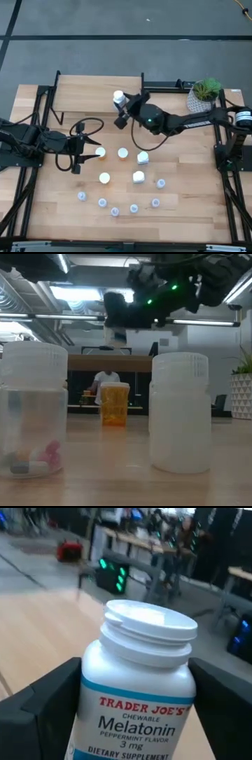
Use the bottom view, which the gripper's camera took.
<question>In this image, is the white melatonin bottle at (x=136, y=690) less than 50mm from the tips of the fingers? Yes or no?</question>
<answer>yes</answer>
